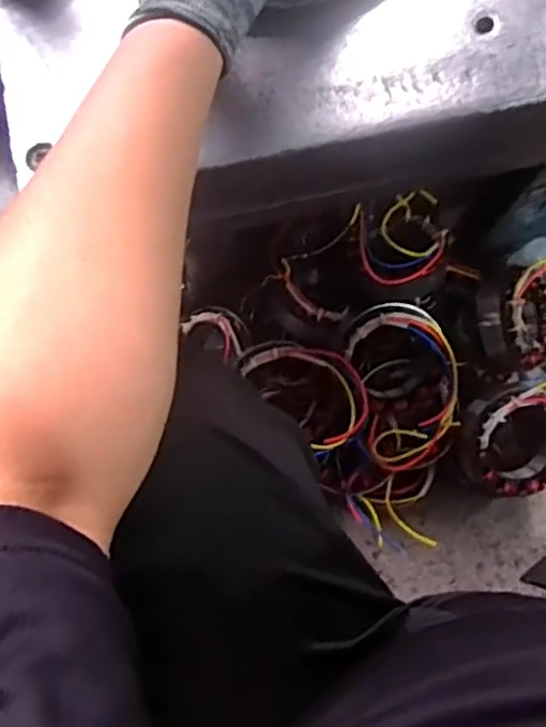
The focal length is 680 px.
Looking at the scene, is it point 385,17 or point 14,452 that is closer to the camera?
point 14,452

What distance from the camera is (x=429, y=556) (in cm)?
85.1

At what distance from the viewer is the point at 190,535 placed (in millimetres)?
351

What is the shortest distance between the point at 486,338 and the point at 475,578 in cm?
31.4

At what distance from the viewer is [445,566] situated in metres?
0.847

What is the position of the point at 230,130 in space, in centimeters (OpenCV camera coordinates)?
(-2.9, -16.0, 45.9)

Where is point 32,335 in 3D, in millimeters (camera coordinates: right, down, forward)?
(-95, -11, 265)

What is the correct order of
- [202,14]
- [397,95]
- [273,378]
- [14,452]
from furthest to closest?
[273,378], [397,95], [202,14], [14,452]

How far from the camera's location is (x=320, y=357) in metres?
0.704

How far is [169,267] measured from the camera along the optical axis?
323 mm

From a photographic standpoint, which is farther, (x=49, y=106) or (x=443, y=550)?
(x=443, y=550)

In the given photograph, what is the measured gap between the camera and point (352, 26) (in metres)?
0.477

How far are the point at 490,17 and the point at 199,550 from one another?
0.408 meters

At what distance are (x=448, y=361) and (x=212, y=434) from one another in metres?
0.403

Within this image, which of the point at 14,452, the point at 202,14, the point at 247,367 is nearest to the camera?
the point at 14,452

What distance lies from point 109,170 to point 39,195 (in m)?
0.033

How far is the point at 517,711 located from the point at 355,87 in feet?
1.254

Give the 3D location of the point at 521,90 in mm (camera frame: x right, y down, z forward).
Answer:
(171, -188, 466)

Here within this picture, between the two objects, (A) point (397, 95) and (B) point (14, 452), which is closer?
(B) point (14, 452)

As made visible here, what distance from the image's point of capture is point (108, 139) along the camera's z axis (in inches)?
12.24

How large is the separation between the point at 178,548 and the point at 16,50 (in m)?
0.367

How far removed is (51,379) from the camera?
0.264m

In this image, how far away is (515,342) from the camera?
2.327 ft
